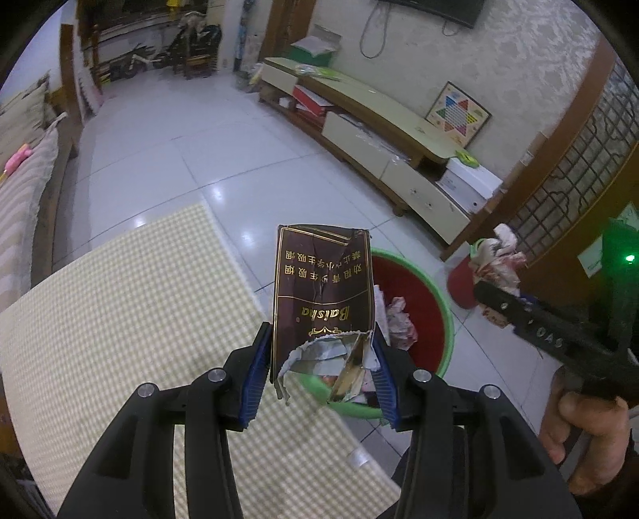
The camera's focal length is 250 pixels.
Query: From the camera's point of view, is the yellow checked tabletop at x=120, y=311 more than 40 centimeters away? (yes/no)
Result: no
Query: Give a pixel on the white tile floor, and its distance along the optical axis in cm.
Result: x=168, y=160, 104.4 centimeters
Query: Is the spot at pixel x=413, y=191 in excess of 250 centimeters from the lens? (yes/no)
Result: no
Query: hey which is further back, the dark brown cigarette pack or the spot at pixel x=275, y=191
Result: spot at pixel x=275, y=191
